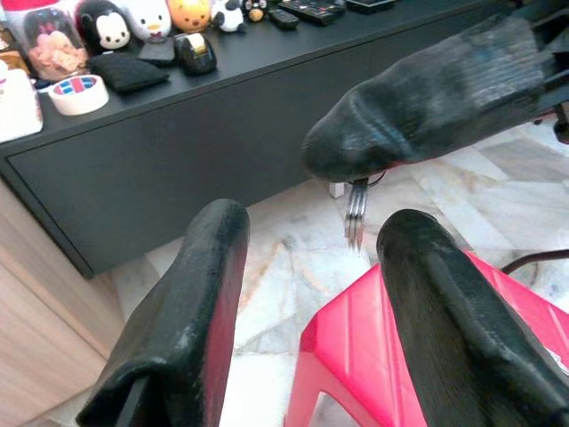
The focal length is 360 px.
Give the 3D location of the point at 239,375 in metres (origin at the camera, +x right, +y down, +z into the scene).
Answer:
(-0.110, 0.384, 0.847)

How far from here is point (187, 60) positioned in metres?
0.68

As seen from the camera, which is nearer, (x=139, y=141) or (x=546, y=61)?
(x=546, y=61)

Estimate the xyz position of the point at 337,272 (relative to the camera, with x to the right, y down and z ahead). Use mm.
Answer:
(146, 171, 1029)

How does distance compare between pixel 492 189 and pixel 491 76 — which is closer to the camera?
pixel 491 76

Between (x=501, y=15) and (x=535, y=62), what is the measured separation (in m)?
0.01

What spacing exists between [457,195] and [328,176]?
48.51 inches

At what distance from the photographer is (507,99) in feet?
0.31

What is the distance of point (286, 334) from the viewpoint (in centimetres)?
91.0

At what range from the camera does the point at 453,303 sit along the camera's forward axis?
63mm

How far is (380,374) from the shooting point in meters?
0.40

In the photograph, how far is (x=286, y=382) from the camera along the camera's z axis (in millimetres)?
824

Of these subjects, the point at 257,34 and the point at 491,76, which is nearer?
the point at 491,76

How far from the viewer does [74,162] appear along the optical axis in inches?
24.41

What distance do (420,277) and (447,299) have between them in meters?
0.01

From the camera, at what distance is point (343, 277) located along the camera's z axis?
101.7 cm

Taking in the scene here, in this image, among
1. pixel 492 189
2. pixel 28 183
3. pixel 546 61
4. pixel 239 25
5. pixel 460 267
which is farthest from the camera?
pixel 492 189

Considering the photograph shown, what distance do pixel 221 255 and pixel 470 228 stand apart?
1184mm

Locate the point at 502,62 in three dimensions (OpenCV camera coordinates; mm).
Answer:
(57, -40, 94)

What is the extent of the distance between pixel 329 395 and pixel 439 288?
0.44 metres

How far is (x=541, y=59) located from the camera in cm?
9.2

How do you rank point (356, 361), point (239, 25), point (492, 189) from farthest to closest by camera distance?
point (492, 189) > point (239, 25) > point (356, 361)

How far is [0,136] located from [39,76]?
0.19 metres
